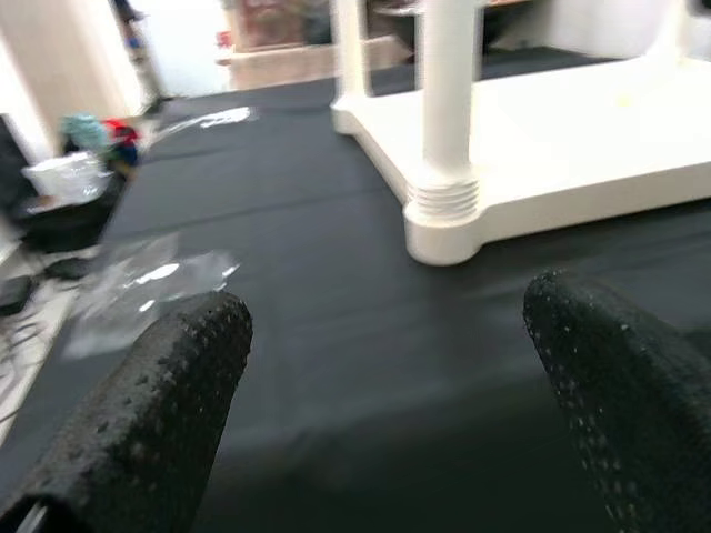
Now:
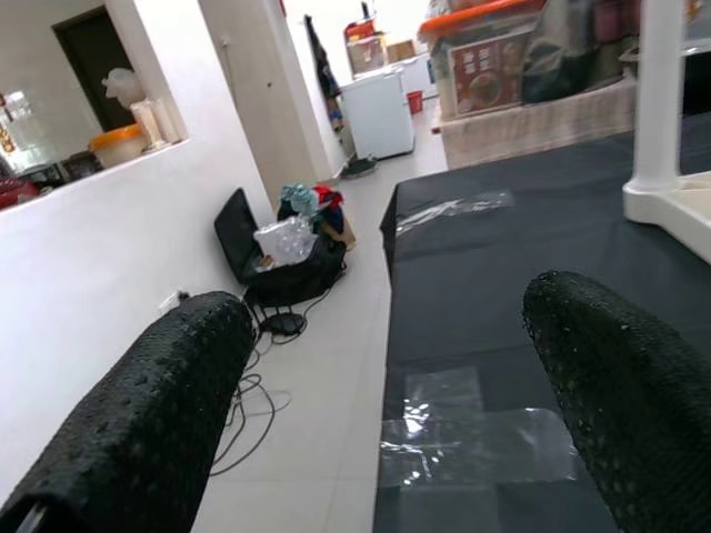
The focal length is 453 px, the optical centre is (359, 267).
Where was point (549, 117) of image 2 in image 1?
[328, 59]
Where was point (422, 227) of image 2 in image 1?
[173, 136]
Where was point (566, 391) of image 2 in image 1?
on the gripper
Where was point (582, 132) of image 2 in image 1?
hidden
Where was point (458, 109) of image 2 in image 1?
[245, 42]
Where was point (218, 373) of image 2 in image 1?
on the gripper
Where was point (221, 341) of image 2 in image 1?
on the gripper
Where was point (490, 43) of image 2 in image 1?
out of view
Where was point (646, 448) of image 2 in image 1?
on the gripper
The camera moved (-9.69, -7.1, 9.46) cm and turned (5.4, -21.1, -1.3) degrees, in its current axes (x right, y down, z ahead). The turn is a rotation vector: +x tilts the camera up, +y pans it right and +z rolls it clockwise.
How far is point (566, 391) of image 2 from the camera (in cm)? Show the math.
In image 1: it moves with the camera, so can't triangulate
Depth ≈ 8.5 cm
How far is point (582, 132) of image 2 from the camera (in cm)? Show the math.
In image 1: hidden, so can't triangulate
Depth ≈ 118.2 cm
